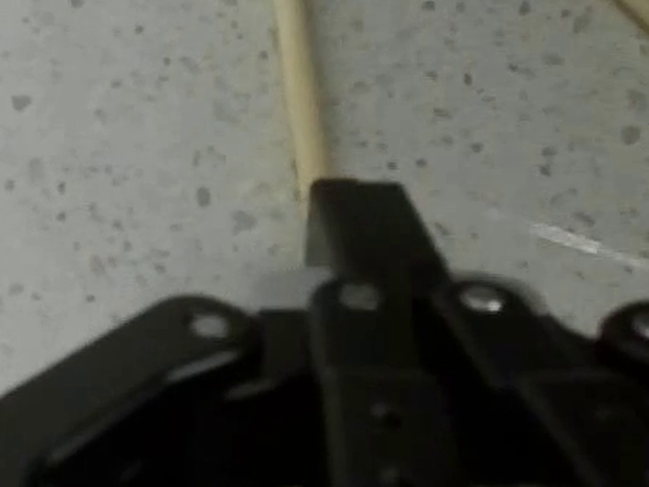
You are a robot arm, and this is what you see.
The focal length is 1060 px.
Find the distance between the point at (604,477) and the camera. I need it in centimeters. 9.7 centimeters
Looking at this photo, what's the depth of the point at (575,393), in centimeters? 10.9 centimeters
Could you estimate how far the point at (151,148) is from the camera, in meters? 0.186 meters
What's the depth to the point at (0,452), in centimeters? 9.8 centimeters
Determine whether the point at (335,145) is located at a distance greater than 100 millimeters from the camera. yep
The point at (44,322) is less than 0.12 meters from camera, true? nope
